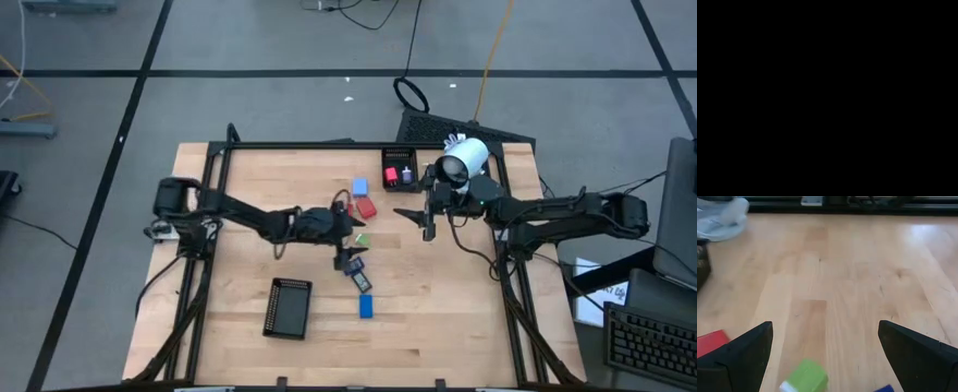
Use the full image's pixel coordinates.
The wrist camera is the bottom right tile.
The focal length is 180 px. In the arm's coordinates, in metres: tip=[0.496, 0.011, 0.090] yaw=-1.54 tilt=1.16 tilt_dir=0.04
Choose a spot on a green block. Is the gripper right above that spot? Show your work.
Green block: pixel (806, 377)
Where the gripper would land: (821, 370)
Gap right in the image ~ -0.012 m
Gap up in the image ~ -0.006 m
Image right, in the arm's axes = (cos(yaw), sin(yaw)) = (cos(-1.54), sin(-1.54)) = (0.031, -1.000)
Image up, in the arm's axes = (-sin(yaw), cos(yaw)) = (1.000, 0.031)
Move = gap right * image right + gap up * image up = -0.012 * (0.031, -1.000) + (-0.006) * (1.000, 0.031) = (-0.006, 0.012) m
Goal = tip + move = (0.496, 0.011) + (-0.006, 0.012) = (0.490, 0.023) m
Distance to move = sqrt((-0.006)**2 + 0.012**2) = 0.013 m
Lined up (within 0.02 m)? 0.013 < 0.02, so yes
